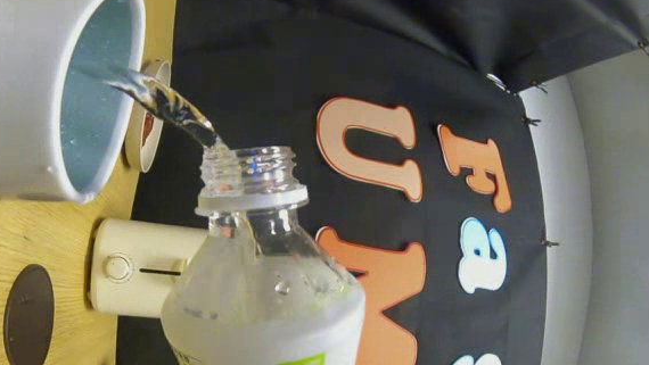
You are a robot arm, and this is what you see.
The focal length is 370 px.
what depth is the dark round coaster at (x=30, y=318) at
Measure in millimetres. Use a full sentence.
Seen from the camera, the dark round coaster at (x=30, y=318) lies at a depth of 198mm.
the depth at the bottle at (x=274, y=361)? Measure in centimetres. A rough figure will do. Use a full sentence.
Seen from the camera, the bottle at (x=274, y=361) lies at a depth of 7cm.
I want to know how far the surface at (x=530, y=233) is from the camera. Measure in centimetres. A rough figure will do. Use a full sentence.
The camera is separated from the surface at (x=530, y=233) by 133cm.
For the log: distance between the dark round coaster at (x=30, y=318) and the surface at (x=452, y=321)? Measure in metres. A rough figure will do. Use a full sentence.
The distance of the dark round coaster at (x=30, y=318) from the surface at (x=452, y=321) is about 0.97m.
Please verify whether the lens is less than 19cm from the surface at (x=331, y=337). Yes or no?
yes
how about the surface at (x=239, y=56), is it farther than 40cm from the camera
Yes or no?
yes
